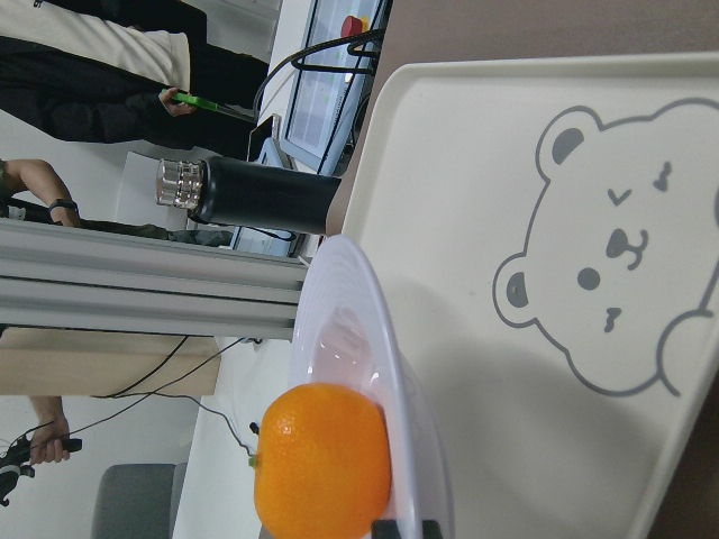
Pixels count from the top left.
Depth-wise, the tray at (472, 225) or point (162, 45): which comes first?
Answer: It looks like the tray at (472, 225) is nearer.
Is point (690, 282) more in the foreground than point (540, 367)? (yes/no)
Answer: yes
I'm trying to figure out if point (134, 113) or point (301, 97) is closer to the camera. Which?
Answer: point (301, 97)
